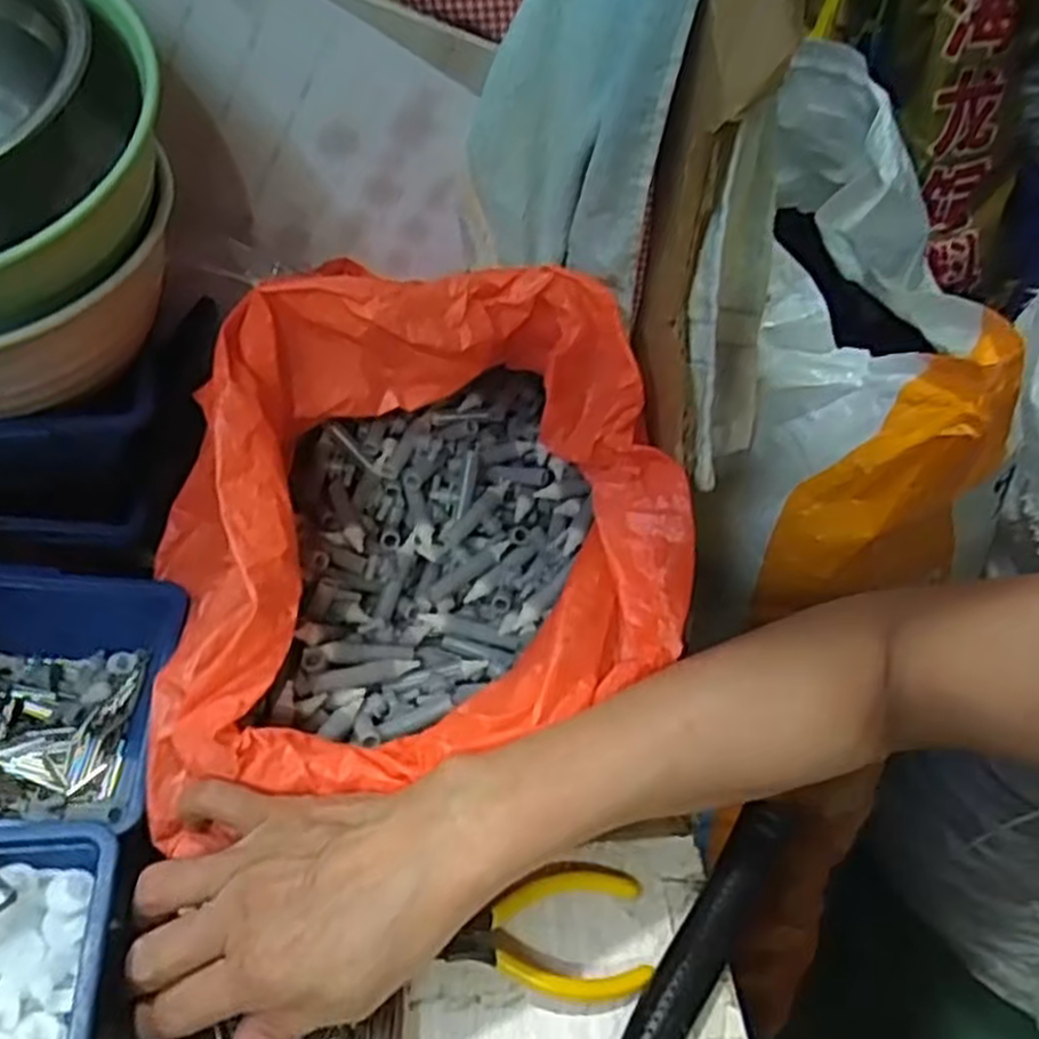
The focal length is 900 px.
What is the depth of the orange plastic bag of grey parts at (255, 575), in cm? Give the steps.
Edges: (352, 261), (352, 792)
True span ≈ 23.1 cm
Apparent span = 792 − 261 = 531 px
Depth = focal length × true span ÷ apparent span = 900 × 23.1 ÷ 531 = 39.2 cm
